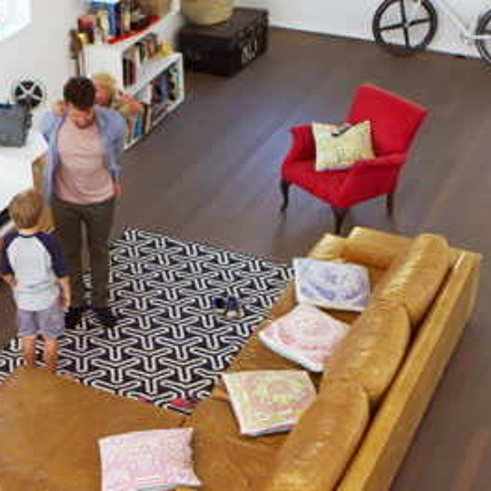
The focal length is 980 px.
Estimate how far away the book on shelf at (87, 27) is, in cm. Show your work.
Opposite edges: (87, 14), (87, 44)
True size ≈ 22.7 cm
Size in the image = 44 - 14 = 30 px
Distance from the camera = focal length * true size / size in the image = 980 * 22.7 / 30 = 741.5 cm
